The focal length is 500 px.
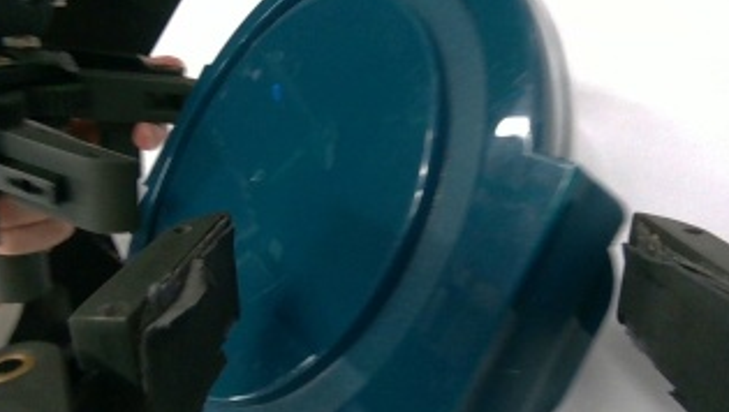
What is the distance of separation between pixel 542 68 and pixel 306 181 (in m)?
0.058

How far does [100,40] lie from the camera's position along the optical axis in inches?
39.83

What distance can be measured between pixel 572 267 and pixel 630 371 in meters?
0.060

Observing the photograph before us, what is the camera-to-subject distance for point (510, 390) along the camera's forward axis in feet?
0.255

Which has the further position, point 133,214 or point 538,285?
point 133,214

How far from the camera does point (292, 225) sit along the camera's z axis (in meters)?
0.116

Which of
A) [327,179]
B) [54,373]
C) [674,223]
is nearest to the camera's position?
[54,373]

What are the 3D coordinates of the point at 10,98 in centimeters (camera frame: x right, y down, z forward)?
(-12.4, -3.8, 18.1)

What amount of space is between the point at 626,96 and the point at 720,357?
0.097 meters

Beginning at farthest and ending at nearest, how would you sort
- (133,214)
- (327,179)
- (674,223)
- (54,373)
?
(133,214) → (327,179) → (674,223) → (54,373)

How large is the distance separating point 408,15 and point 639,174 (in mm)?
77

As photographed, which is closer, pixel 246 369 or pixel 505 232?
pixel 505 232

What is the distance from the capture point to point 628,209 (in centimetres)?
13.2

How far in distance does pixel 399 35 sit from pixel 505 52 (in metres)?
0.029

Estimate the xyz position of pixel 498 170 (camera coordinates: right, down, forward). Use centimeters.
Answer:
(2.2, -0.6, 8.2)

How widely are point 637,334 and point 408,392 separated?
1.66 inches

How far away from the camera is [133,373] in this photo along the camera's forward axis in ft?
0.211

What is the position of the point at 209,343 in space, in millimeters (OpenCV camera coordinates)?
(-25, 22, 81)

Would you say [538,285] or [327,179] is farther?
[327,179]

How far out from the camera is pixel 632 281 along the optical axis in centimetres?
8.7

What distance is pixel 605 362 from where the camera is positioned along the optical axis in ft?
0.404

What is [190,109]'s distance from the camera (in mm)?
174

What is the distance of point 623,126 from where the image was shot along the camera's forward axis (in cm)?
14.2
